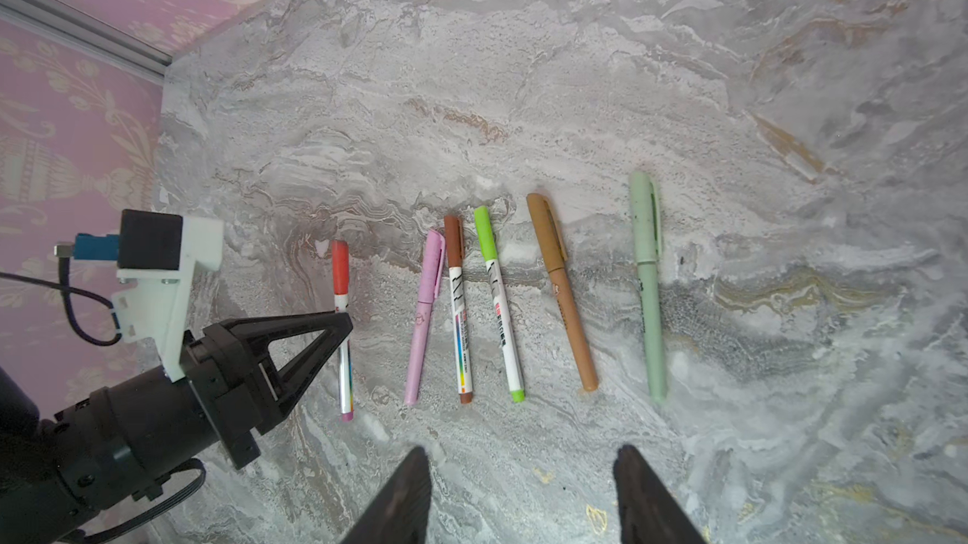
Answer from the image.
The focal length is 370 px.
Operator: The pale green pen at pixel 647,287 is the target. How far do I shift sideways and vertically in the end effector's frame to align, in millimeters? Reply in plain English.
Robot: It's 81 mm right and 34 mm down.
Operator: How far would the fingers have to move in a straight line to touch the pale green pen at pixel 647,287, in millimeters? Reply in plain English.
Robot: The gap is 167 mm.
